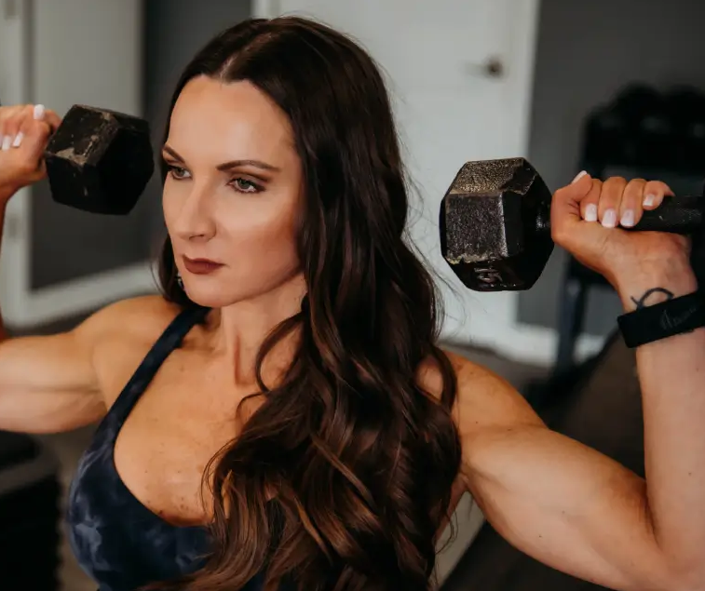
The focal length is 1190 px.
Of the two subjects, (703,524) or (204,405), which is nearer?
(703,524)

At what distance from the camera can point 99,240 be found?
4980 millimetres

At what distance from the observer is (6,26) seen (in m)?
4.29

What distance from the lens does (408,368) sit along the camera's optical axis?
112cm

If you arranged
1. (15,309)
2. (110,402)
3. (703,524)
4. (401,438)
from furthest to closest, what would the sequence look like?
(15,309) → (110,402) → (401,438) → (703,524)

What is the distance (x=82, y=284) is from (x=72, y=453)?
1598 mm

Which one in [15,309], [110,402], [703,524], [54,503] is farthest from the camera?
[15,309]

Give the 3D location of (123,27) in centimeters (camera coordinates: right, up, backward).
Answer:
(-94, 110, -487)

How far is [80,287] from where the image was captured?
488 centimetres

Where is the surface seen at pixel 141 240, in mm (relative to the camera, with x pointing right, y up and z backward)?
(-936, 243, -5239)

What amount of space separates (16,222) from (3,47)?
2.14ft

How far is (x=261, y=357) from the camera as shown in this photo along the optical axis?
1180 millimetres

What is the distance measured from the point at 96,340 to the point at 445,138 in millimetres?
3273

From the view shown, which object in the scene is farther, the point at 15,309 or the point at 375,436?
the point at 15,309

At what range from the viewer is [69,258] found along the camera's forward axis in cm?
484

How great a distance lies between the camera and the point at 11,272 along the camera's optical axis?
4502 mm

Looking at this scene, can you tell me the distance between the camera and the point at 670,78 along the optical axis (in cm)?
421

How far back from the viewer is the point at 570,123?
4389mm

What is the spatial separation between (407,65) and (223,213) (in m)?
3.55

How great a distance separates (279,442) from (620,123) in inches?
123

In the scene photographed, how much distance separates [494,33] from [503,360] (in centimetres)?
121

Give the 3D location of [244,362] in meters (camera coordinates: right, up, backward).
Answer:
(-0.11, -0.07, -1.23)

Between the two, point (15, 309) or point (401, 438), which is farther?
point (15, 309)
